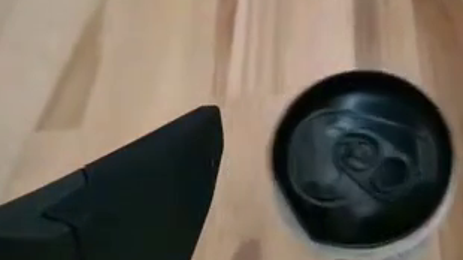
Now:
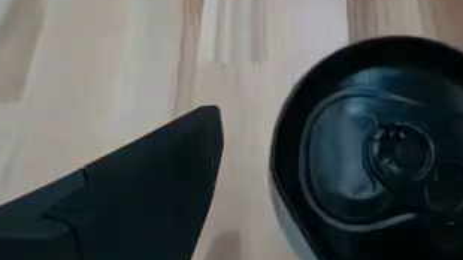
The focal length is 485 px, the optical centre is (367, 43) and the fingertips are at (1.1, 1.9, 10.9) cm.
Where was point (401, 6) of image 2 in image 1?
[401, 47]
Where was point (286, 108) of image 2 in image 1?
[279, 123]
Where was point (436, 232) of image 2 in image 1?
[383, 206]
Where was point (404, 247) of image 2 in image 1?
[359, 216]
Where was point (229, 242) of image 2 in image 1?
[250, 248]
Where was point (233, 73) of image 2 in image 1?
[256, 104]
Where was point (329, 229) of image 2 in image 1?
[308, 205]
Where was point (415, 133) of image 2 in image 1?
[370, 138]
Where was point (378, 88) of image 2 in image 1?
[346, 108]
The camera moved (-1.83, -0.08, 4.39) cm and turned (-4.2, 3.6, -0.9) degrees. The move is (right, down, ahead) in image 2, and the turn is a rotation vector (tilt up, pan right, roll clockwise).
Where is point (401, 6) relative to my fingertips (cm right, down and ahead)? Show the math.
In image 1: (401, 47)
Lens distortion: small
With the camera's turn undone = (401, 47) rotated by (4.2, -3.6, 0.9) degrees = (371, 12)
Shift in x = 371 - 401 = -30 px
Pixels from centre = 371 - 367 = 4 px
Depth = (focal length * move right - pixels from centre * move ahead) / shift = (485 * (-1.83) - 4 * 4.39) / (-30) = (-887.55 - 17.56) / (-30) = -905.11 / (-30) = 30.2 cm
Right of the camera = (x - centre x) * depth / focal length = (401 - 367) * 30.2 / 485 = 2.1 cm
Down from the camera = (y - centre y) * depth / focal length = (6 - 43) * 30.2 / 485 = -2.3 cm
Offset = (right, down, depth) - fingertips = (2.1, -2.3, 30.2) - (1.1, 1.9, 10.9) = (1.0, -4.2, 19.3) cm
Between the fingers? no
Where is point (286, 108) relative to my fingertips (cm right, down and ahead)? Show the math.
In image 1: (279, 123)
Lens distortion: small
With the camera's turn undone = (279, 123) rotated by (4.2, -3.6, 0.9) degrees = (247, 86)
Shift in x = 247 - 286 = -39 px
Pixels from centre = 247 - 367 = -120 px
Depth = (focal length * move right - pixels from centre * move ahead) / shift = (485 * (-1.83) - (-120) * 4.39) / (-39) = (-887.55 - (-526.8)) / (-39) = -360.75 / (-39) = 9.2 cm
Right of the camera = (x - centre x) * depth / focal length = (286 - 367) * 9.2 / 485 = -1.5 cm
Down from the camera = (y - centre y) * depth / focal length = (108 - 43) * 9.2 / 485 = 1.2 cm
Offset = (right, down, depth) - fingertips = (-1.5, 1.2, 9.2) - (1.1, 1.9, 10.9) = (-2.6, -0.7, -1.7) cm
Between the fingers? maybe
